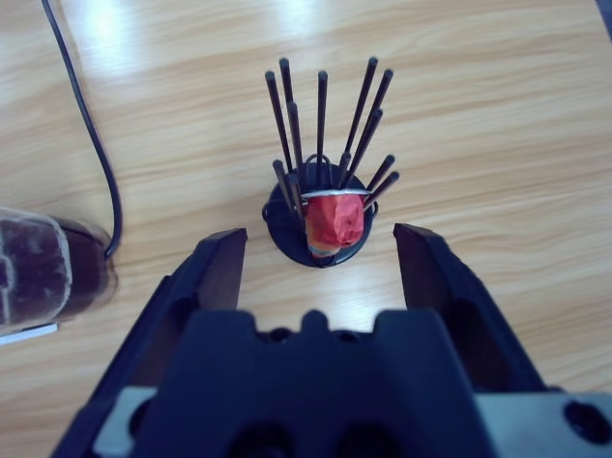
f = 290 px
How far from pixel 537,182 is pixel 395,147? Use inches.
6.4 inches
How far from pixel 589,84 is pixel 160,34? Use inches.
19.9 inches
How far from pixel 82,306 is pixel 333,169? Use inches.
10.6 inches
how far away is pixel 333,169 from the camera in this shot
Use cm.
30.2 centimetres
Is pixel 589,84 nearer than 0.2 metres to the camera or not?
no
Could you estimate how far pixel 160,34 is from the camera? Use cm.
33.6 centimetres
